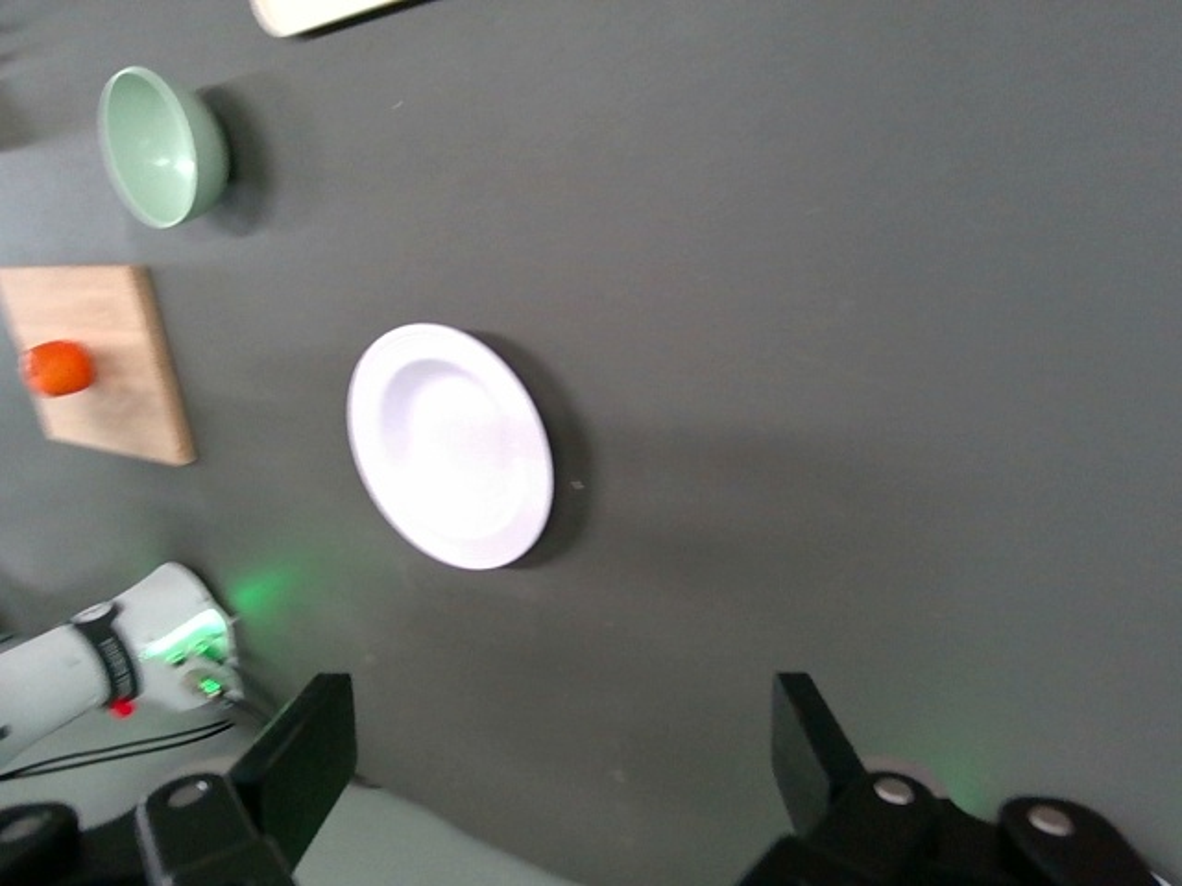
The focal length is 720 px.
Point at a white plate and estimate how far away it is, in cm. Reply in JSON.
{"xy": [449, 443], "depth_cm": 63.6}
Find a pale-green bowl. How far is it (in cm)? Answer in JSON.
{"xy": [167, 155], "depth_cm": 68.5}
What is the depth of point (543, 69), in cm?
49.2
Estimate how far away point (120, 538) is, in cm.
104.8
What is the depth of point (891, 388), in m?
0.447
